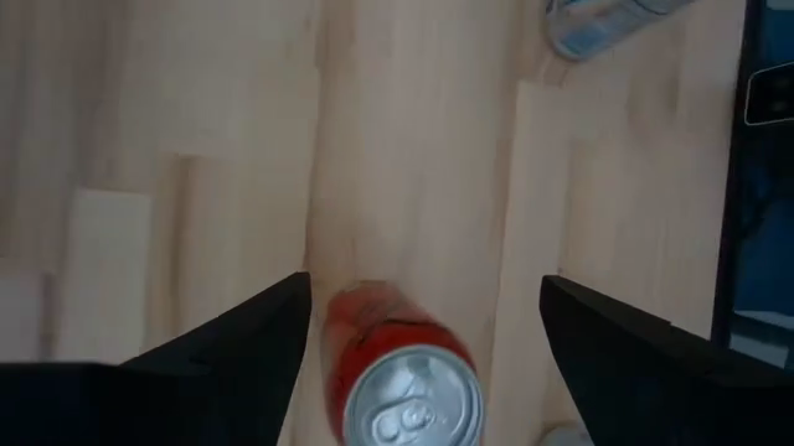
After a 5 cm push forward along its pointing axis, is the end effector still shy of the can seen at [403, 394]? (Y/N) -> N
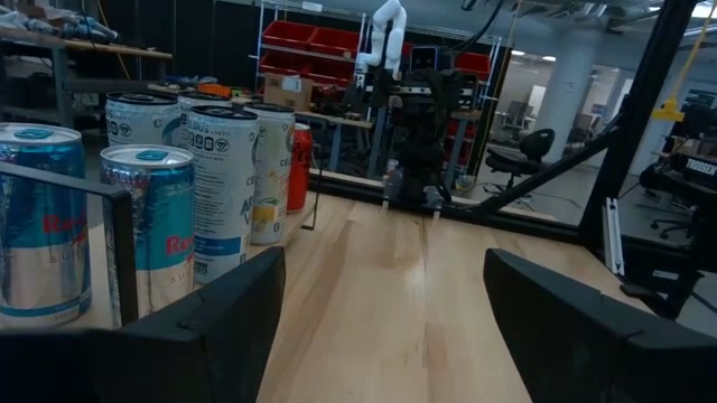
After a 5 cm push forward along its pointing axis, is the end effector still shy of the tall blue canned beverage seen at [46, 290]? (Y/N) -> Y
